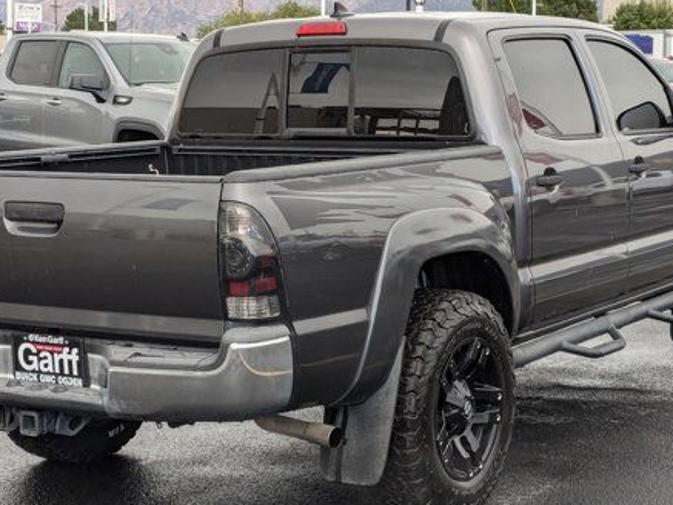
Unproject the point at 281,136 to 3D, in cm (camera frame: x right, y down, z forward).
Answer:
(-25, -52, 620)

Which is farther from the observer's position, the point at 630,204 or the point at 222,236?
the point at 630,204

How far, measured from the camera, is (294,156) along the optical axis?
6.14 m

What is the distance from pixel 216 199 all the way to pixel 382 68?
1862 mm

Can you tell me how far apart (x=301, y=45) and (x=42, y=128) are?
9.60m

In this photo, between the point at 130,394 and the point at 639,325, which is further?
the point at 639,325

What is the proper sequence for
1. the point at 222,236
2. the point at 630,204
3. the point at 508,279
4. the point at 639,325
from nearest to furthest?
the point at 222,236
the point at 508,279
the point at 630,204
the point at 639,325

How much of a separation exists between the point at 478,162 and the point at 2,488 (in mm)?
2332

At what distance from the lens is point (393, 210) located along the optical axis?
15.9ft

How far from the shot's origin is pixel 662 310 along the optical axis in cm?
707

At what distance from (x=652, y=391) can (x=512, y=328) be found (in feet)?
6.66

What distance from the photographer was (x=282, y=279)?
14.3 ft

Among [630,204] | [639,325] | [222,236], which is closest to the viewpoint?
[222,236]

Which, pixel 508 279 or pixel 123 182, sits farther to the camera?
pixel 508 279

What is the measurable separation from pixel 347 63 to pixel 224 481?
186cm

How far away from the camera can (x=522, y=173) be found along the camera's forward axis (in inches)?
223

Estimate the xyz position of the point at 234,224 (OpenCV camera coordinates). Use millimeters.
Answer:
(-312, -87, 4269)

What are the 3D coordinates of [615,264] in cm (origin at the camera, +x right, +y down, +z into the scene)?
(126, 5, 635)

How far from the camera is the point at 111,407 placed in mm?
4501

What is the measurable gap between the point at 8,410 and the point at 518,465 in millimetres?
2189

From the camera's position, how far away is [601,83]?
21.3ft

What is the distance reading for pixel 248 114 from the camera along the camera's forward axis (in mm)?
6354

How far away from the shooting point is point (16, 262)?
4.67 meters
